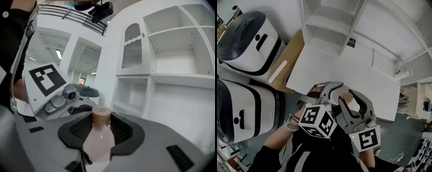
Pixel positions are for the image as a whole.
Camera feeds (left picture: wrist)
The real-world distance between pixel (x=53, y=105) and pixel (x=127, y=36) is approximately 0.735 metres.
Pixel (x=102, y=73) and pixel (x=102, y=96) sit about 0.536 metres from each other.
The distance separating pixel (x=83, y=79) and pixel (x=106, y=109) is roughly 5.029 metres.
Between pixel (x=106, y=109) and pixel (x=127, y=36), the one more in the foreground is pixel (x=106, y=109).
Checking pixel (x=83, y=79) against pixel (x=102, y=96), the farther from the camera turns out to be pixel (x=83, y=79).
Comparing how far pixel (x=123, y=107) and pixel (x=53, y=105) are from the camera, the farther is pixel (x=123, y=107).
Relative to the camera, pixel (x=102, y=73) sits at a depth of 1.327 metres.
